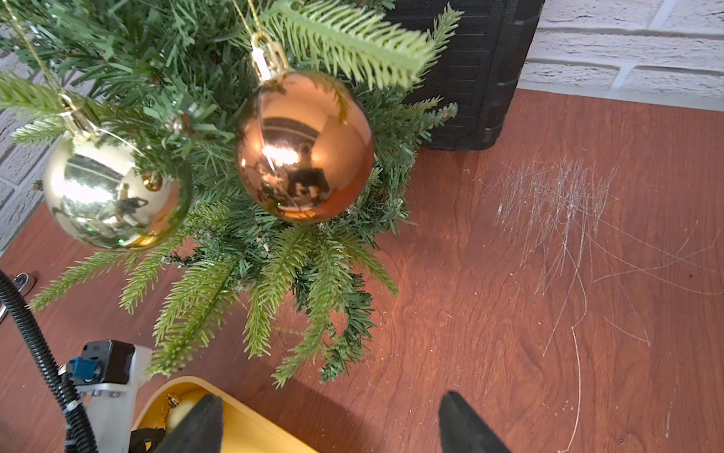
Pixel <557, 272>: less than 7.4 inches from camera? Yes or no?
no

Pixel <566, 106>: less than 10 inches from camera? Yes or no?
no

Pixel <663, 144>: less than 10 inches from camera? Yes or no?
no

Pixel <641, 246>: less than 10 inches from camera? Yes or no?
no

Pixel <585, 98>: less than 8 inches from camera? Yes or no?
no

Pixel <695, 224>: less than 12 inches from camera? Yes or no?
no

